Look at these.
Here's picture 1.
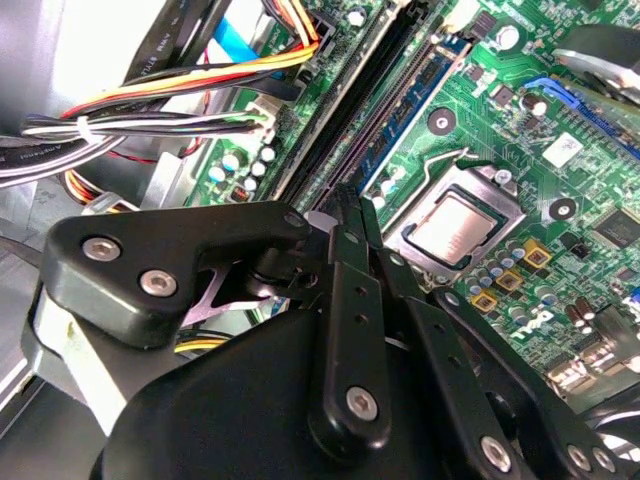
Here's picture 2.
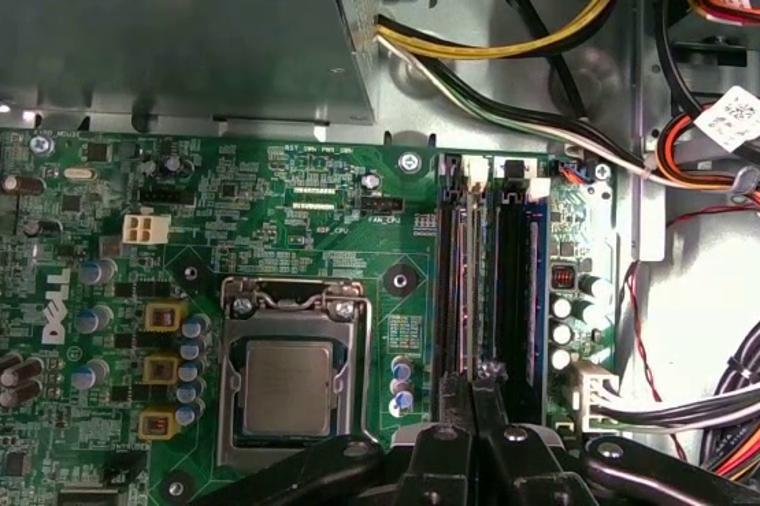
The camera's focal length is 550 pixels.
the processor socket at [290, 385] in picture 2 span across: 31 millimeters
